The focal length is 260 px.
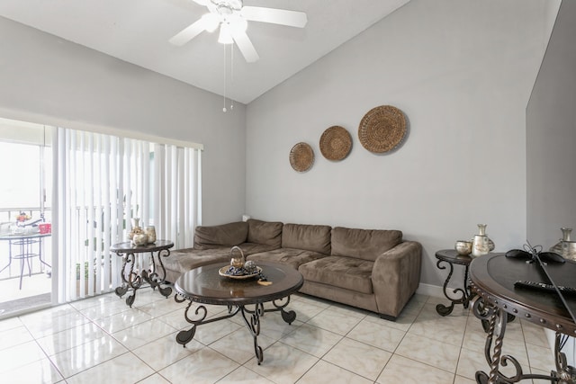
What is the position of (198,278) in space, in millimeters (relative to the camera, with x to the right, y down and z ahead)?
(-727, 702, 2150)

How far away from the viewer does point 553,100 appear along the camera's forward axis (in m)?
1.45

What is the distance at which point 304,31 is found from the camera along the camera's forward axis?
3.32 m

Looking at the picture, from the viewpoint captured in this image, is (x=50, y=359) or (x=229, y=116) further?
(x=229, y=116)

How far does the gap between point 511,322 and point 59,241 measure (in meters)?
4.56

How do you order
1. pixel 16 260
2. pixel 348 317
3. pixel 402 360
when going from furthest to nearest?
pixel 16 260 → pixel 348 317 → pixel 402 360

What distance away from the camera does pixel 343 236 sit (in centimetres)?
346

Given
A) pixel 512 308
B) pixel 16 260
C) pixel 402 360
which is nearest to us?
pixel 512 308

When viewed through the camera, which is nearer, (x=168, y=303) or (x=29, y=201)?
(x=168, y=303)

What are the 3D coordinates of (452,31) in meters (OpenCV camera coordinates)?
(1.83, -1.79, 2.96)

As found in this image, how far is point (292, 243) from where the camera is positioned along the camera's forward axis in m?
3.92

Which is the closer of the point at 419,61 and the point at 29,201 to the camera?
the point at 419,61

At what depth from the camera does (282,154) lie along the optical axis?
14.5ft

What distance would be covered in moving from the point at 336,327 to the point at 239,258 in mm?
1062

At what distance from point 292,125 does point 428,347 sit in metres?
3.36

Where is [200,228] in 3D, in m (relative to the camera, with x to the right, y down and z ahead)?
(-1.29, 0.54, 3.88)

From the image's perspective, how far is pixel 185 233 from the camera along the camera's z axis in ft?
13.0

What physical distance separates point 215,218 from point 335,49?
3.18 m

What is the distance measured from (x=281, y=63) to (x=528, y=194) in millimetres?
3327

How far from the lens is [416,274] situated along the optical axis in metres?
2.96

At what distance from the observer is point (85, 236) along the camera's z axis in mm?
2951

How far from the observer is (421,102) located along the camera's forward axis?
3146 mm

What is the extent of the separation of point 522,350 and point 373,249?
4.87 ft
